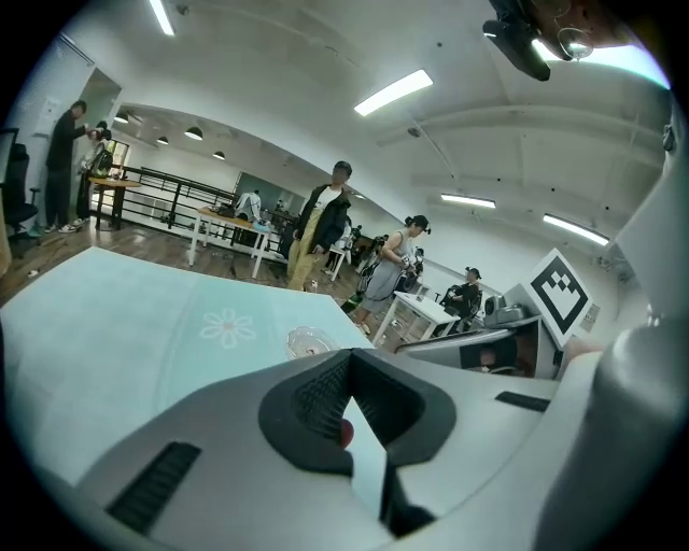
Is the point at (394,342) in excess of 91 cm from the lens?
yep
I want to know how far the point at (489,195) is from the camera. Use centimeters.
279.8 cm
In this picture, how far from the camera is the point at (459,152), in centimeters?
228.8 cm
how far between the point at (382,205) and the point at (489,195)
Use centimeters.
263.4 cm
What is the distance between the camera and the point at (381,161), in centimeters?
352.4 cm
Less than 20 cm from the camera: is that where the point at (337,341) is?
nope
